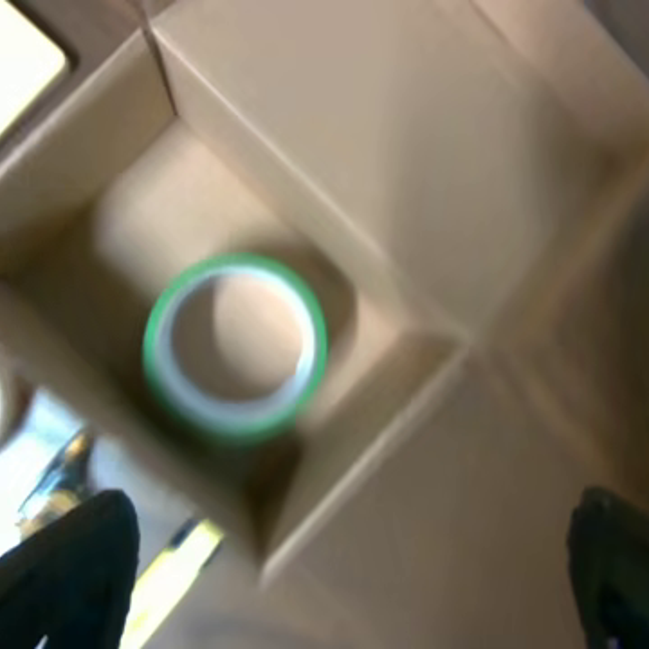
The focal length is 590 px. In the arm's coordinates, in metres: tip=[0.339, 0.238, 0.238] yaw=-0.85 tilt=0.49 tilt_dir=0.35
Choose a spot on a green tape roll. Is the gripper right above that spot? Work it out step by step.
Green tape roll: pixel (242, 422)
Spot straight below the gripper: (270, 392)
Offset right in the image ≈ -0.015 m
Offset up in the image ≈ -0.014 m
Image right, in the arm's axes = (cos(yaw), sin(yaw)) = (cos(-0.85), sin(-0.85)) = (0.660, -0.751)
Image up, in the arm's axes = (-sin(yaw), cos(yaw)) = (0.751, 0.660)
Move = offset right * image right + offset up * image up = -0.015 * (0.660, -0.751) + (-0.014) * (0.751, 0.660) = (-0.020, 0.002) m
New position = tip + move = (0.339, 0.238) + (-0.020, 0.002) = (0.319, 0.240) m
Distance to move = sqrt((-0.020)^2 + 0.002^2) = 0.02010 m
Lined up (within 0.02 m)? 0.02010 >= 0.02, so no
